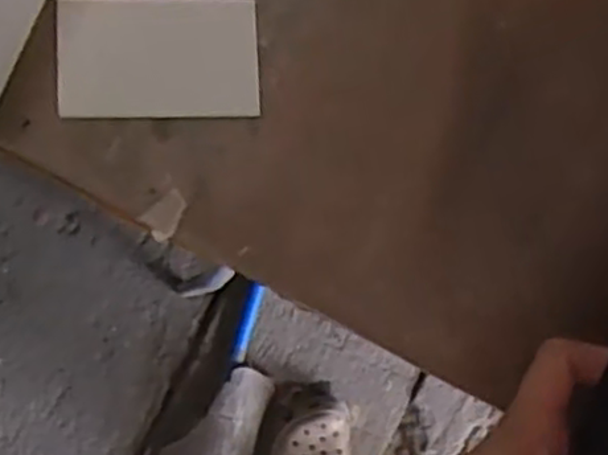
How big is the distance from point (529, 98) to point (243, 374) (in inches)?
30.88

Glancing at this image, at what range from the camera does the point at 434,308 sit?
1.403 feet

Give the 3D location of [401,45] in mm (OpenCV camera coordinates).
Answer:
(46, -86, 423)

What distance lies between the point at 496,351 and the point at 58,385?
0.840m

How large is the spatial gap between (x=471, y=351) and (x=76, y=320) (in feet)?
2.682

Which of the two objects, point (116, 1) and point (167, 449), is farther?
point (167, 449)

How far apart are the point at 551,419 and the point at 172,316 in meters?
0.842

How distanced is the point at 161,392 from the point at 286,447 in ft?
0.582

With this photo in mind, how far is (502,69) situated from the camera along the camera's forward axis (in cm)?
42.6

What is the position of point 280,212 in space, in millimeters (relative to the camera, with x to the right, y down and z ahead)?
(-11, -7, 416)

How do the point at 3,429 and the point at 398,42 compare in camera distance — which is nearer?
the point at 398,42

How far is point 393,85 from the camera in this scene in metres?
0.424

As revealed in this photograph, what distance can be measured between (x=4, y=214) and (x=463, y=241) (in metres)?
0.851

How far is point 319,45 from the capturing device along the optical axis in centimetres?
41.8

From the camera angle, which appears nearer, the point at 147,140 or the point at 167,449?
the point at 147,140

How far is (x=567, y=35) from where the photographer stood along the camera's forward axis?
1.393 ft

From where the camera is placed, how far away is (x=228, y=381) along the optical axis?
3.726 feet

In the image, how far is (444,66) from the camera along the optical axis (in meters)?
0.425

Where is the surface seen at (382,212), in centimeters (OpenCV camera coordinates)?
(3.8, -0.7, 42.8)

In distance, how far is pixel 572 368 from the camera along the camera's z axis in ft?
1.224

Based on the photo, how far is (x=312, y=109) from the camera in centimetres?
41.8
